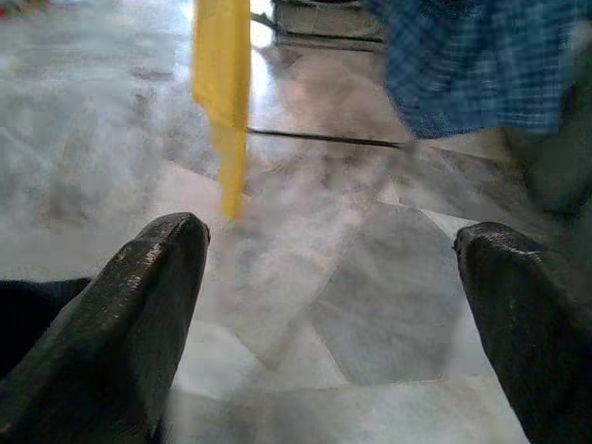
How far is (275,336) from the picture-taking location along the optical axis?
0.818 metres

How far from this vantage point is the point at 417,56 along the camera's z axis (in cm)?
64.9

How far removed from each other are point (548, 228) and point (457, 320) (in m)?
0.409

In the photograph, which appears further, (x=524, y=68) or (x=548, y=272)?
(x=524, y=68)

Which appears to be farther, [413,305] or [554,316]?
[413,305]

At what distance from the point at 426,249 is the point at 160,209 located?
2.291 feet

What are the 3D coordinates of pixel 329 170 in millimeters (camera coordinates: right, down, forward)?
(101, -151, 1152)

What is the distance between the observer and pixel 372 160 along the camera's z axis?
1.186m

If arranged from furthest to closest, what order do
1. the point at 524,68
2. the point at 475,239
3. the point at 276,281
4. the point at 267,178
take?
the point at 267,178
the point at 276,281
the point at 524,68
the point at 475,239

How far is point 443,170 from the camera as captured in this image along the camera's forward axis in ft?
3.831

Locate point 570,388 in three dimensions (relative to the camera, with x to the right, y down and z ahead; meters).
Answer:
(0.044, 0.026, 0.062)

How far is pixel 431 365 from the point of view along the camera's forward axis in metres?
0.793

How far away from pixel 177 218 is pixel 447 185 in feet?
3.750

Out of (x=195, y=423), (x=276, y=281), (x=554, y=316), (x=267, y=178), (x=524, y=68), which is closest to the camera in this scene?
(x=554, y=316)

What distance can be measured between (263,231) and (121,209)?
15.08 inches

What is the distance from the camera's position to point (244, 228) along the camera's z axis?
99.7cm

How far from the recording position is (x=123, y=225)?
0.990 m

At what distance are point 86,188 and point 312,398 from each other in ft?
2.677

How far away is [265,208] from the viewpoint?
41.19 inches

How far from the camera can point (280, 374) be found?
770 mm

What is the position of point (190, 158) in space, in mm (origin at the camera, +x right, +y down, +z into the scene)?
(-318, -191, 1168)

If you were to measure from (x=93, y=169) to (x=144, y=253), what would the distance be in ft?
3.948

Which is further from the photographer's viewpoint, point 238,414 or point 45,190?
point 45,190
